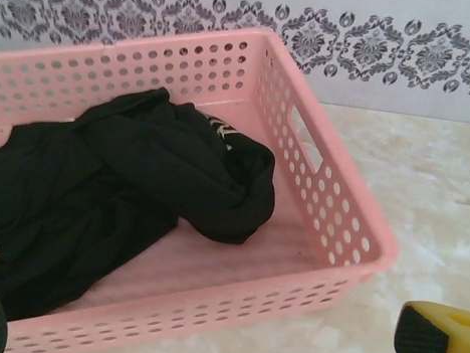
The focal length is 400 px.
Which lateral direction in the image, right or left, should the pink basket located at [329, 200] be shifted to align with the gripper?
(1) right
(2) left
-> 2
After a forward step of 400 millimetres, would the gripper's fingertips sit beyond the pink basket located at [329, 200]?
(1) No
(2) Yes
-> 2
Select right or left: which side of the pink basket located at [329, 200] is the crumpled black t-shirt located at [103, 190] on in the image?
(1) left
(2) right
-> 1
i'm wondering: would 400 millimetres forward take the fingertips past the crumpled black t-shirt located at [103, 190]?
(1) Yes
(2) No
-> 1
